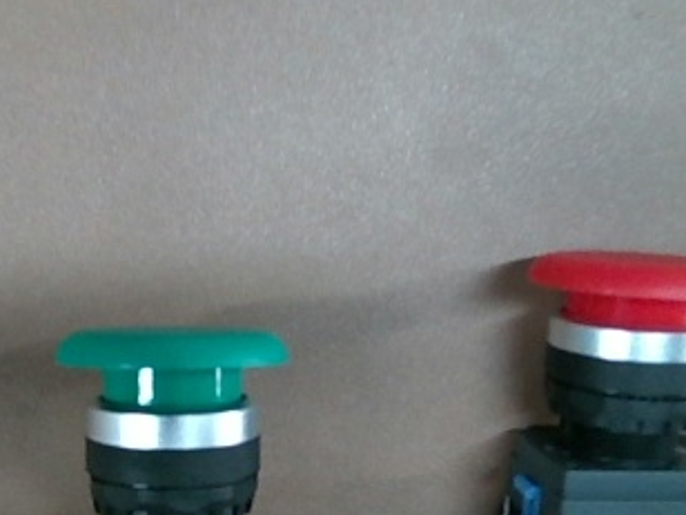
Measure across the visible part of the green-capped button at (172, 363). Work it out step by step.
Physical span ≈ 1.4 cm
Edges: (172, 328), (172, 413)
Apparent span = 413 - 328 = 85 px
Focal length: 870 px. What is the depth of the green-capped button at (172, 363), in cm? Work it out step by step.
Distance from the camera = focal length × physical span / apparent span = 870 × 1.4 / 85 = 14.3 cm
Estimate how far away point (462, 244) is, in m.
0.177
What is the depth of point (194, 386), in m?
0.142
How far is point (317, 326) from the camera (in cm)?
17.8
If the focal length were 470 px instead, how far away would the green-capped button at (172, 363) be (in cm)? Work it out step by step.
Distance from the camera = focal length × physical span / apparent span = 470 × 1.4 / 85 = 7.7 cm
